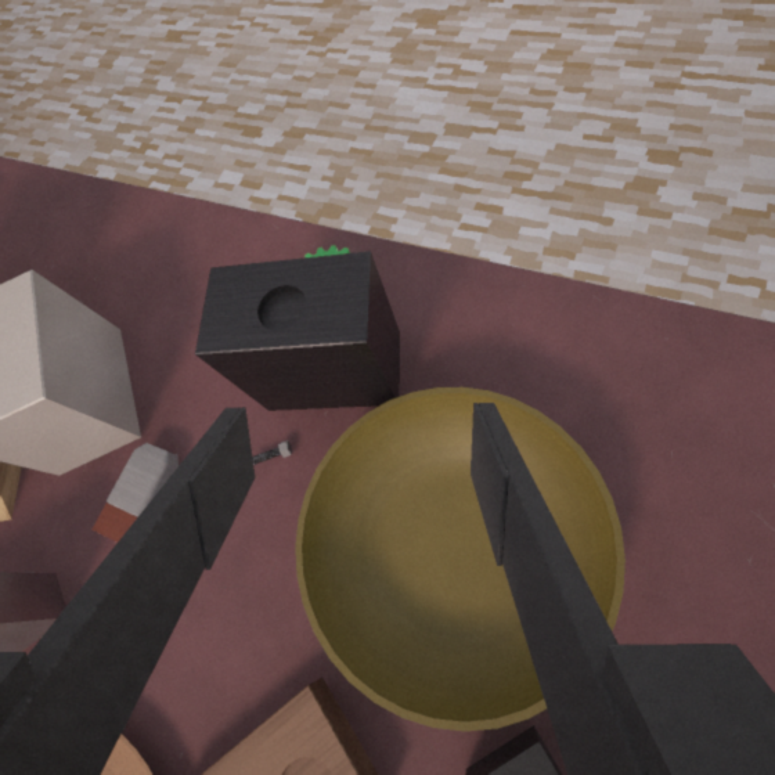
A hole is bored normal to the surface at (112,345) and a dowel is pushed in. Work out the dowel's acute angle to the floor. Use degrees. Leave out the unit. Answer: 0
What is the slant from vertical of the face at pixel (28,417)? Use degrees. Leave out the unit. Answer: 0
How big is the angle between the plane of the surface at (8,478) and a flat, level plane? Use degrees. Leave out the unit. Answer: 90
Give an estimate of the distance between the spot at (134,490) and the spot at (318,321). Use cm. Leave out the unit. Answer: 15
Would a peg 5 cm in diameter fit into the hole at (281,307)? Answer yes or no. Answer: no
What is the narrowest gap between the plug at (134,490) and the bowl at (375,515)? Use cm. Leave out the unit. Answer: 10
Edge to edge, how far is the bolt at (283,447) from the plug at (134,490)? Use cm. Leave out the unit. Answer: 5
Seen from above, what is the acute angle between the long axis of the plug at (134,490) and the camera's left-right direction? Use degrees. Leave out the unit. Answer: 68
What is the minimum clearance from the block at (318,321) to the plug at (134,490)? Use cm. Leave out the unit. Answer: 6
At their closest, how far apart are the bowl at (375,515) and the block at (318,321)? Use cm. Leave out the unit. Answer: 1
